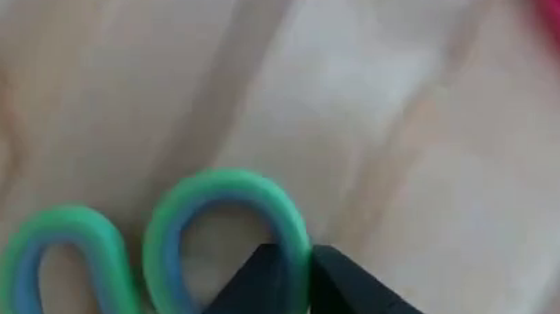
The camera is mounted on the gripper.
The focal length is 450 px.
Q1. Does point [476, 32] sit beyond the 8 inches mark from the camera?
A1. No

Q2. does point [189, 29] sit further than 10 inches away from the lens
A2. No

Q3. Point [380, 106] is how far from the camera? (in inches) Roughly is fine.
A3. 4 inches

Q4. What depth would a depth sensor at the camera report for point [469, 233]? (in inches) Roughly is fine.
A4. 4 inches

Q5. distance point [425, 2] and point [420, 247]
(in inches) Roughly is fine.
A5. 2 inches

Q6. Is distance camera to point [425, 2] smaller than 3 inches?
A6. No

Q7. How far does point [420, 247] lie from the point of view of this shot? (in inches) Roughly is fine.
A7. 4 inches

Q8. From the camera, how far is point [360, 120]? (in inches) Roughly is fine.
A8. 4 inches

